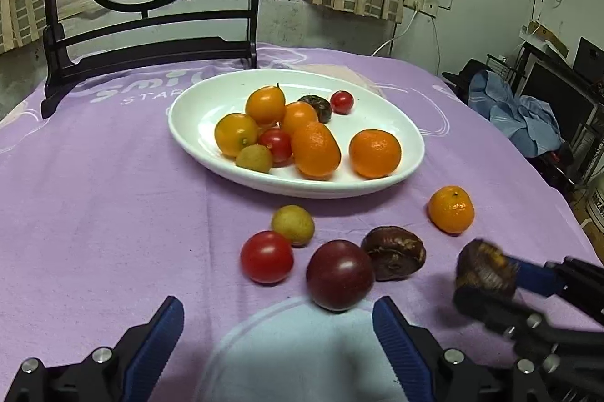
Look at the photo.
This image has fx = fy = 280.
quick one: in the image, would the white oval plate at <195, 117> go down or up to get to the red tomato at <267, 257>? down
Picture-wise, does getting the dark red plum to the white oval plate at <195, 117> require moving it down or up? up
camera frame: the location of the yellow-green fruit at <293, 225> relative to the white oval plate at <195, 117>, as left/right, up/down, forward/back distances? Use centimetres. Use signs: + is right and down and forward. (9, 11, -9)
